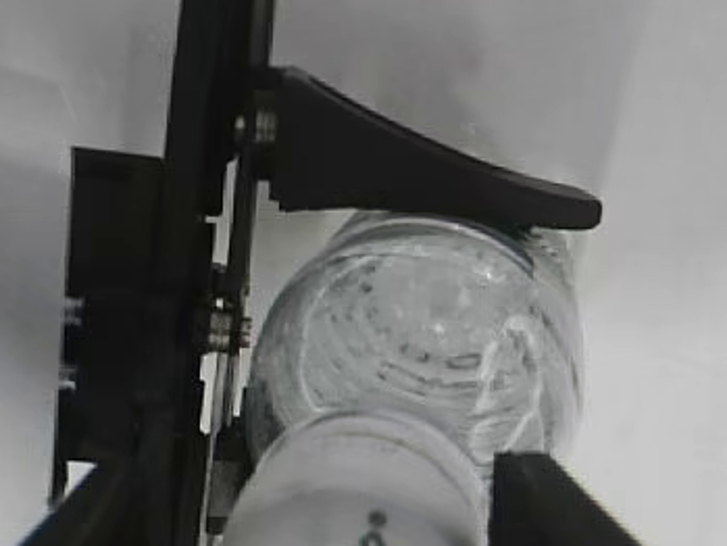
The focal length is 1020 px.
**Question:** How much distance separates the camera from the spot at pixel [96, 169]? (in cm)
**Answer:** Estimated at 18.5 cm.

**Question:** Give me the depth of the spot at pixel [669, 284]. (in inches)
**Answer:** The depth is 11.0 in.

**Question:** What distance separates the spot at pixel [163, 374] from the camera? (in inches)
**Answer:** Close to 7.2 in.

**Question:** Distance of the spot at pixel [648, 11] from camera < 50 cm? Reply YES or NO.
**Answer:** YES.

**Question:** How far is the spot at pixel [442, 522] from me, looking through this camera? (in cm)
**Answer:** That's 11.6 cm.

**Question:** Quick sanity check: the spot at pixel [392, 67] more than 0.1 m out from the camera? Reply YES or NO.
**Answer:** YES.

